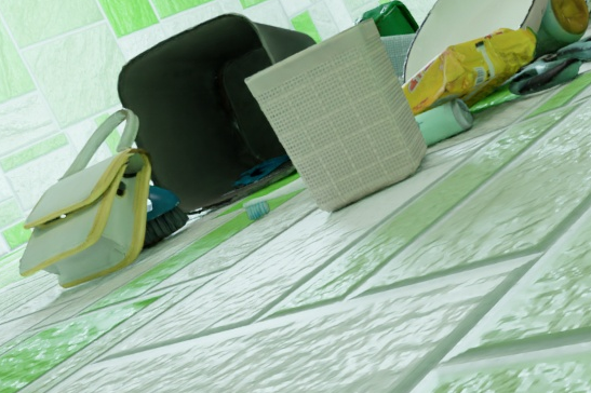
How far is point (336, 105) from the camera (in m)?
0.671
